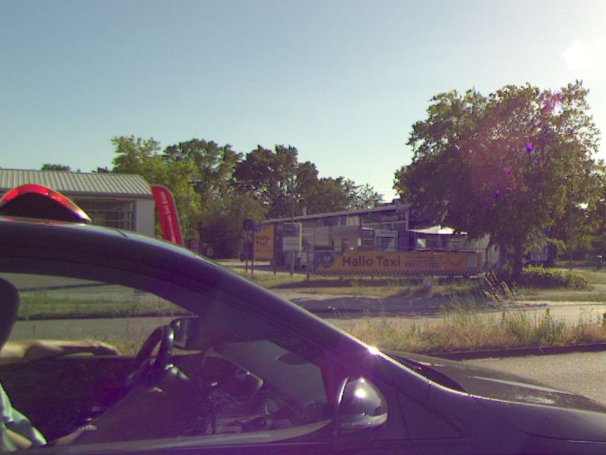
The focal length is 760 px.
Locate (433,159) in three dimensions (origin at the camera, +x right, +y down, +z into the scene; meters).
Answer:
(5.53, -2.77, 31.54)

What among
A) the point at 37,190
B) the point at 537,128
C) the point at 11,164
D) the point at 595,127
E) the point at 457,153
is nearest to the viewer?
the point at 537,128

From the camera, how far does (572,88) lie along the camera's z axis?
30.6m

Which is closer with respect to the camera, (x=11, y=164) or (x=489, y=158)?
(x=489, y=158)

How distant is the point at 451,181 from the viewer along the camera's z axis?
96.7 ft

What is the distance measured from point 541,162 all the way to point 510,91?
3185 millimetres

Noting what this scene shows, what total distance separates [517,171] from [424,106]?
5.30 m

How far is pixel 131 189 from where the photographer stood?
56534 millimetres

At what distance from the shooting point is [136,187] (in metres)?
56.6

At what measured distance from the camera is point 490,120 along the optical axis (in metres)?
30.8

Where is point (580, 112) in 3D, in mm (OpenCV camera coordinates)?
(11371, -4588, 29708)

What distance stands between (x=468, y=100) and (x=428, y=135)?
3118 mm

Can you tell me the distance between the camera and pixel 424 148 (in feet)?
97.4

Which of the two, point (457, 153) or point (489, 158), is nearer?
point (489, 158)

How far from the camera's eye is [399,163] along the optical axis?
3237 cm

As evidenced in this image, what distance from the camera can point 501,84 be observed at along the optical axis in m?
30.5

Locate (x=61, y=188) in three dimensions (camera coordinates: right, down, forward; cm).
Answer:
(-1563, -249, 5537)

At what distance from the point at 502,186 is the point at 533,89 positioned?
421 cm

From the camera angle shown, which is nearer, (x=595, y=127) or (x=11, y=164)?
(x=595, y=127)

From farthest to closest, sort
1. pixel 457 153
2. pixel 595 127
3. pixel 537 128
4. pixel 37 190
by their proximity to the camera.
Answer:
pixel 37 190, pixel 457 153, pixel 595 127, pixel 537 128

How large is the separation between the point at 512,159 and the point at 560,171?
2.13 metres

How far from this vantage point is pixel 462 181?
27.9 metres

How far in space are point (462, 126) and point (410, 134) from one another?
2.33 metres
